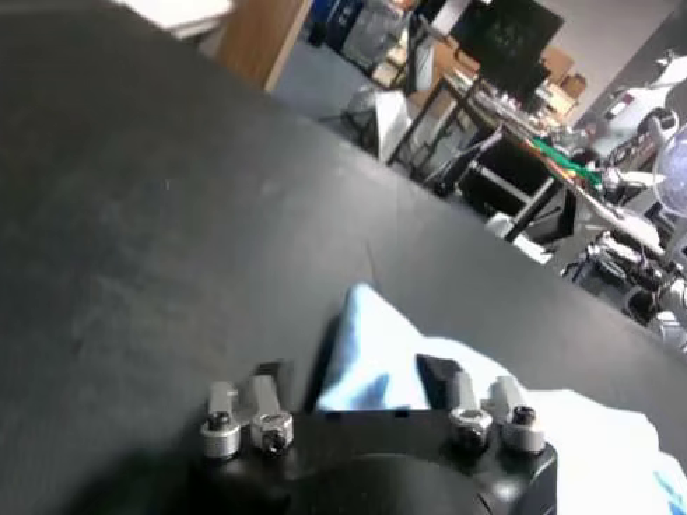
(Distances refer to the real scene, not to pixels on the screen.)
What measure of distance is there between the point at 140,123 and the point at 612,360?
525mm

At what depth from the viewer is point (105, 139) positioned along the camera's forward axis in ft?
0.983

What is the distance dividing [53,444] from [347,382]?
5.33 inches

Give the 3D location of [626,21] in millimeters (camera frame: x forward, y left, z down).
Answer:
(6062, -3742, -3116)

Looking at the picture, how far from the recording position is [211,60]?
52.4 cm

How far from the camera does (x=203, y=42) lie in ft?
3.344

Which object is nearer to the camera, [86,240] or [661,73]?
[86,240]

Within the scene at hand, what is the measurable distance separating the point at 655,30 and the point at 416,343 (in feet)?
24.770

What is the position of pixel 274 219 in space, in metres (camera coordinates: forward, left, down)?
(0.341, 0.051, -0.028)

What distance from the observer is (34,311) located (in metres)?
0.183

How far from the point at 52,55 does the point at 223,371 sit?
11.58 inches

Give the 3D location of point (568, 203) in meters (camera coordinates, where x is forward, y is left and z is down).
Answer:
(2.883, -1.413, -0.337)

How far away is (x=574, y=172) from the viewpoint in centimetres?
180.7

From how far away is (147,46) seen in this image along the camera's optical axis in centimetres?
45.5

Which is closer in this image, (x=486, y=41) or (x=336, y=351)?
(x=336, y=351)

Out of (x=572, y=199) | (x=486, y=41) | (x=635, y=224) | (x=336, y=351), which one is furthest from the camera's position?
(x=572, y=199)

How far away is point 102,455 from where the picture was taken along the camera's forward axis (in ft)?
0.520

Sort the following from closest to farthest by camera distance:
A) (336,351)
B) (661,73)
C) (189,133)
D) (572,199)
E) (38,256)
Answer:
1. (38,256)
2. (336,351)
3. (189,133)
4. (661,73)
5. (572,199)

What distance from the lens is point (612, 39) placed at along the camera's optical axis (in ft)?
20.407

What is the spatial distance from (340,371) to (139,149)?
20.6 cm

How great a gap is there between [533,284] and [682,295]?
131.9 centimetres

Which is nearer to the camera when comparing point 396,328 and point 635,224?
point 396,328

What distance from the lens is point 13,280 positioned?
18.8 centimetres
